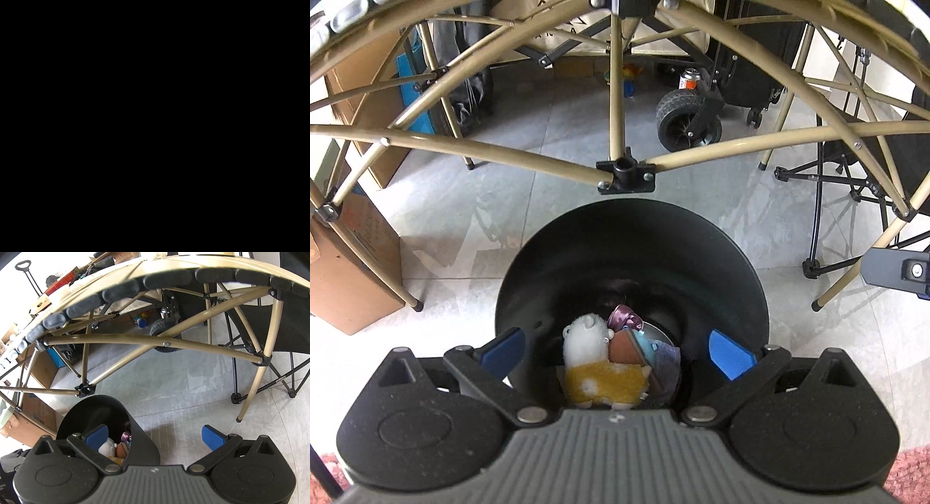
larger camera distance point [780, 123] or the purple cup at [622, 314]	point [780, 123]
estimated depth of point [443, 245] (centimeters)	57.7
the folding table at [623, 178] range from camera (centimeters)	23.0
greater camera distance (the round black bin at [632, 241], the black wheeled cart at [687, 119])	black wheeled cart
